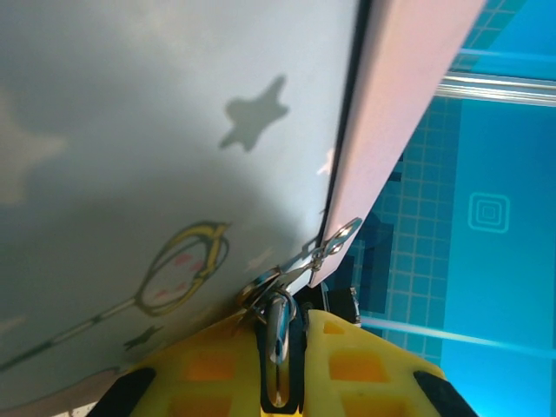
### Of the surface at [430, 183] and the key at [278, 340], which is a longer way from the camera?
The surface at [430, 183]

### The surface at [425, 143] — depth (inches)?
27.4 inches

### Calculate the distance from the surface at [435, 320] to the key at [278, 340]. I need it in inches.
26.3 inches

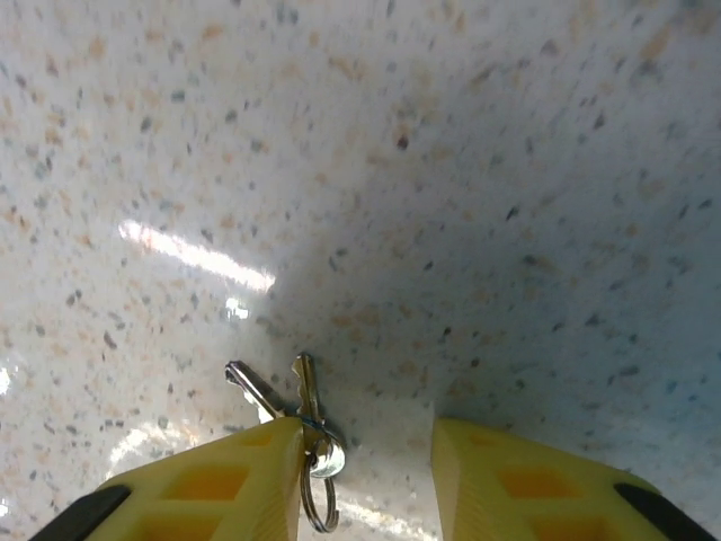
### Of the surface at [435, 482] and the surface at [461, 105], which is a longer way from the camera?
The surface at [435, 482]

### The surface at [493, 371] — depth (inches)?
3.3 inches

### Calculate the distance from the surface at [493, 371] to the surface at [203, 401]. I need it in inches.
2.5 inches

